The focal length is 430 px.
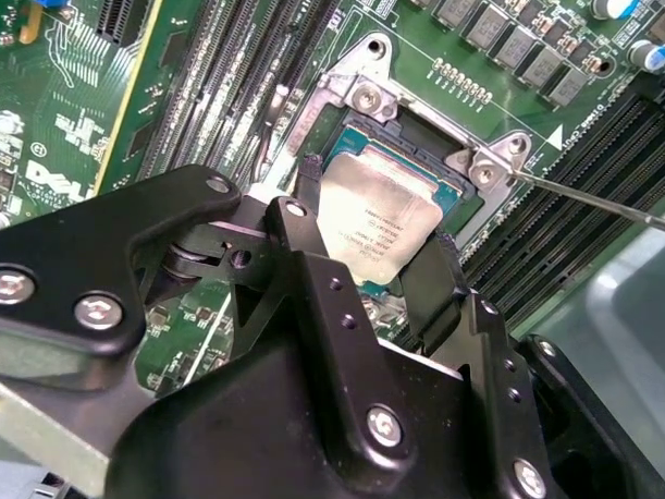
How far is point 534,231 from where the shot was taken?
0.16 metres

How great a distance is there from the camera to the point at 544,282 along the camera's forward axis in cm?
16.9

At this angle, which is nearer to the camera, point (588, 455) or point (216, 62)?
point (588, 455)

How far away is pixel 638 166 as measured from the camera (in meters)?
0.14

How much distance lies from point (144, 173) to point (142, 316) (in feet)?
0.32

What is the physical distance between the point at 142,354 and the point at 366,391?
0.17 meters

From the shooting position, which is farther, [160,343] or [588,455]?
[160,343]

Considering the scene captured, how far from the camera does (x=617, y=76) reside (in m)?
0.13

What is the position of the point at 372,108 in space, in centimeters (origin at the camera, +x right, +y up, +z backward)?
(1.2, 4.3, -13.3)

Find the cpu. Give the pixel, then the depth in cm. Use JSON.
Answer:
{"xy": [379, 228], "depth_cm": 14.8}

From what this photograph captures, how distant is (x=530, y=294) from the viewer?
0.566 feet

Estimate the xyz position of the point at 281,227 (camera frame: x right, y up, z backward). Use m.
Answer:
(-0.012, 0.005, -0.102)

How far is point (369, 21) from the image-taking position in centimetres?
12.4

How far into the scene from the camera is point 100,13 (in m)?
0.12

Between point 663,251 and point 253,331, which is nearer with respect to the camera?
point 253,331

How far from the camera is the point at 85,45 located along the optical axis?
0.430 feet

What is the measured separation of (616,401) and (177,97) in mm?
173

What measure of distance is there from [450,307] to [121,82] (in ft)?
0.41
